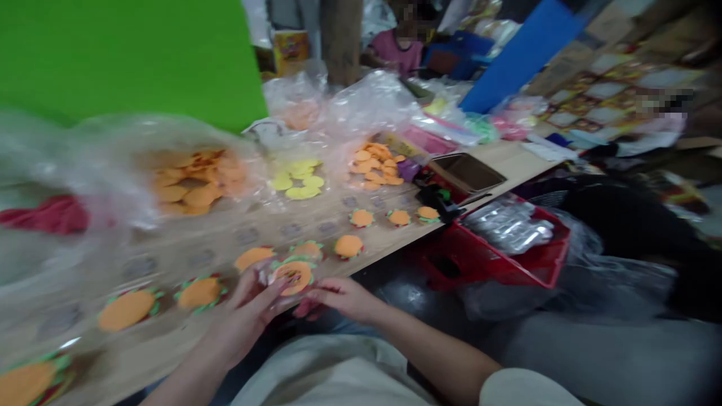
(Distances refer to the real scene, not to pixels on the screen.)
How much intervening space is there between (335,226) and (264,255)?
6.53 inches

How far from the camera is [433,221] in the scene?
1.637 feet

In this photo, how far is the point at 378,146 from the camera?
66.1 centimetres

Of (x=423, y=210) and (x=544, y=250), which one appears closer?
(x=423, y=210)

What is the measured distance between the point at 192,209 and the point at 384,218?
1.510 feet

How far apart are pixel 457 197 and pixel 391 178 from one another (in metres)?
0.223

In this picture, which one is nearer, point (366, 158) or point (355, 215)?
point (355, 215)

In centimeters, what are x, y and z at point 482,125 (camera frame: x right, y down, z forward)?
(75.2, -63.7, 107.1)

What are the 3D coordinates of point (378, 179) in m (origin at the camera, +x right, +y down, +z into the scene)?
(0.060, -0.109, 0.612)

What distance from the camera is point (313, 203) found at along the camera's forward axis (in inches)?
19.47

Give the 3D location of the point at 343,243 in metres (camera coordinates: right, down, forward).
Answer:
(-0.039, 0.118, 0.397)

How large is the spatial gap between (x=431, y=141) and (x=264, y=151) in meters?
0.530

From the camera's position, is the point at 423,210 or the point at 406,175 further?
the point at 406,175

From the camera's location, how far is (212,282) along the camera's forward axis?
317 mm

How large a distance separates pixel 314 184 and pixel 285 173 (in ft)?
0.308

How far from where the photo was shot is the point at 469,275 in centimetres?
79.0

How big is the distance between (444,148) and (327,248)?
23.66 inches

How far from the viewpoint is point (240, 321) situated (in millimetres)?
197

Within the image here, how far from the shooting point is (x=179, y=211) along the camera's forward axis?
1.392ft

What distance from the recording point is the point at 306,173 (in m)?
0.569

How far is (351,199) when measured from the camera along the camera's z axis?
1.751ft
